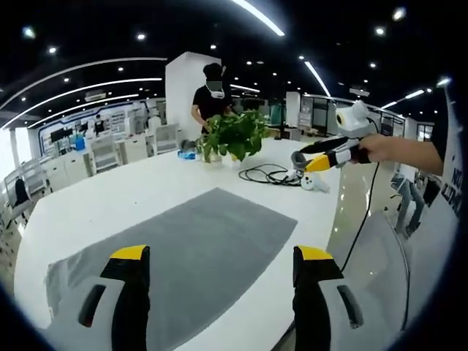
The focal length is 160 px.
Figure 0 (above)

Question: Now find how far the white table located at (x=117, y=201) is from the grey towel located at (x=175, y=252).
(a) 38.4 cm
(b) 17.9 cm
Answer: (a) 38.4 cm

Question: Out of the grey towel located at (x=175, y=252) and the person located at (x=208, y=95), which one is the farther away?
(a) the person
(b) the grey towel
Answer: (a) the person

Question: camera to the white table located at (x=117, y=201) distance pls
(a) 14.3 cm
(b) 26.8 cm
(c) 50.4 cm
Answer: (c) 50.4 cm

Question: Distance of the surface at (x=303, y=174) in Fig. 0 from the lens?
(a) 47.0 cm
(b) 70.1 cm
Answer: (b) 70.1 cm

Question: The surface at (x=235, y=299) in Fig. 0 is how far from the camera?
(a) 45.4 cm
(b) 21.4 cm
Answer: (b) 21.4 cm

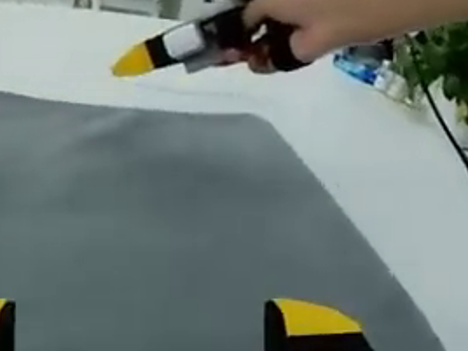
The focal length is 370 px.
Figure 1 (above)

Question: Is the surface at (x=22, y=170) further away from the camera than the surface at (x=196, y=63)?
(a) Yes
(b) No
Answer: (b) No

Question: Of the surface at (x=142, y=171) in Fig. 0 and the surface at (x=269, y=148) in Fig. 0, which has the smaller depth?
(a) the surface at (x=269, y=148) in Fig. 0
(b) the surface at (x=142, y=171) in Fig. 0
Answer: (b) the surface at (x=142, y=171) in Fig. 0

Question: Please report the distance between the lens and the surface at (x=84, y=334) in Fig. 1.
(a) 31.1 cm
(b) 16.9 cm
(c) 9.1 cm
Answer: (b) 16.9 cm

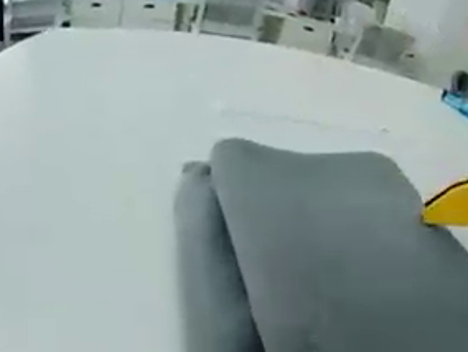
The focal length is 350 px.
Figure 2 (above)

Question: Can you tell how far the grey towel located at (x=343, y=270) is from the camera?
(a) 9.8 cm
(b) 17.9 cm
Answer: (b) 17.9 cm

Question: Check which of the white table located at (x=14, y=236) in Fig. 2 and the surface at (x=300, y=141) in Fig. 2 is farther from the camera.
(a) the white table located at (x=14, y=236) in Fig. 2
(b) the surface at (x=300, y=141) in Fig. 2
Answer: (b) the surface at (x=300, y=141) in Fig. 2

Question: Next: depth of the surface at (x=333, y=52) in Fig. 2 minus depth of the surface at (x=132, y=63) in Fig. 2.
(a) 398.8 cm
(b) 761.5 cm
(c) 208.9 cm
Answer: (c) 208.9 cm

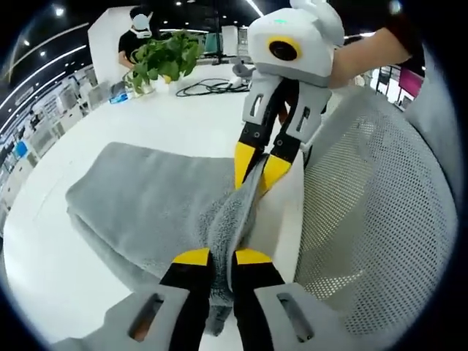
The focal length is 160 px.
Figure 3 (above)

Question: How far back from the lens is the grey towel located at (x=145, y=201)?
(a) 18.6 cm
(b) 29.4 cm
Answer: (a) 18.6 cm

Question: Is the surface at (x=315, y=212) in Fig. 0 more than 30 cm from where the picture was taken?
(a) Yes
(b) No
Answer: (a) Yes

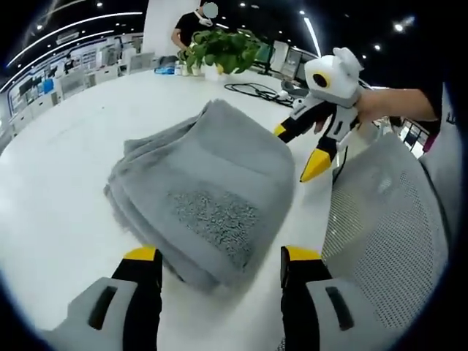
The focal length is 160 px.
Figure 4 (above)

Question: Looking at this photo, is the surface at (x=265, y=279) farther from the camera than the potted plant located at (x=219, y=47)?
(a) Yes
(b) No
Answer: (b) No

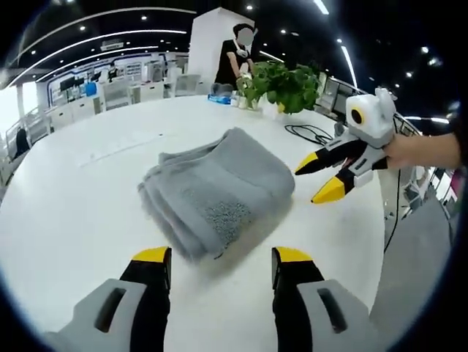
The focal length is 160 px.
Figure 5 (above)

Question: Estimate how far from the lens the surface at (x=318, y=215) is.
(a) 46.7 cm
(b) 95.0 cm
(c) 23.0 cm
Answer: (c) 23.0 cm

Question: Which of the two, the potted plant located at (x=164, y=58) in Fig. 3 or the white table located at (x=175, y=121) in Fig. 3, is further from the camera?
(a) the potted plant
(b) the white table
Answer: (a) the potted plant

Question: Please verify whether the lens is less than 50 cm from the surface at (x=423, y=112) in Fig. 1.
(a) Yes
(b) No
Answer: (b) No

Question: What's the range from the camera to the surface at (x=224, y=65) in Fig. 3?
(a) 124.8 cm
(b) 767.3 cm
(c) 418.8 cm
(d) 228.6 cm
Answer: (a) 124.8 cm

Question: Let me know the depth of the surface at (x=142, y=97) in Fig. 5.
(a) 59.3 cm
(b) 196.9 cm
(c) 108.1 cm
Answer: (b) 196.9 cm

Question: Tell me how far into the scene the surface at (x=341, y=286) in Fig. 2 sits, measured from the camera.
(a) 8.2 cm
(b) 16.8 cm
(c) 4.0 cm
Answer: (b) 16.8 cm

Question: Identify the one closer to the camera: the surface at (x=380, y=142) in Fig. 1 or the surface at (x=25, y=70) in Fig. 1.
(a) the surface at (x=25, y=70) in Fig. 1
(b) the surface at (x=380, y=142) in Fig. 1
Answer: (a) the surface at (x=25, y=70) in Fig. 1

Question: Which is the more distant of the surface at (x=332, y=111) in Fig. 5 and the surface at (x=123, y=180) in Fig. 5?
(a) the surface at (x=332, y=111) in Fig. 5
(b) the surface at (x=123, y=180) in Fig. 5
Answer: (a) the surface at (x=332, y=111) in Fig. 5

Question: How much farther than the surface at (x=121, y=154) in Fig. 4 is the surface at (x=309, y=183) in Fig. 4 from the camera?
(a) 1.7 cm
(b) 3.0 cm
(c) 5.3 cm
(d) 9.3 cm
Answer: (b) 3.0 cm

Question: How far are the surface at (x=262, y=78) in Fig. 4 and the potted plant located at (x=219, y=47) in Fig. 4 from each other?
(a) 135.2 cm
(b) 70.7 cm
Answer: (b) 70.7 cm

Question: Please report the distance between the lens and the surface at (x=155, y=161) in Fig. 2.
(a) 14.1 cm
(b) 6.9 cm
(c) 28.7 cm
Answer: (c) 28.7 cm

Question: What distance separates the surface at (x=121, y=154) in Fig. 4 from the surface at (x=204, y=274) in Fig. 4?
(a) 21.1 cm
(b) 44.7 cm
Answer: (a) 21.1 cm

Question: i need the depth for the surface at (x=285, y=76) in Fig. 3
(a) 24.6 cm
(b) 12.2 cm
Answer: (b) 12.2 cm

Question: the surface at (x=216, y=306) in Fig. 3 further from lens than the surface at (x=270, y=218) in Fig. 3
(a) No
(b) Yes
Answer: (a) No

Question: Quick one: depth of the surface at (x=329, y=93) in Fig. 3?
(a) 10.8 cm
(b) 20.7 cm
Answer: (a) 10.8 cm

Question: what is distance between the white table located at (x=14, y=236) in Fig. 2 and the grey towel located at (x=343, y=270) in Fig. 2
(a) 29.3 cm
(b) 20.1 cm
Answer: (b) 20.1 cm

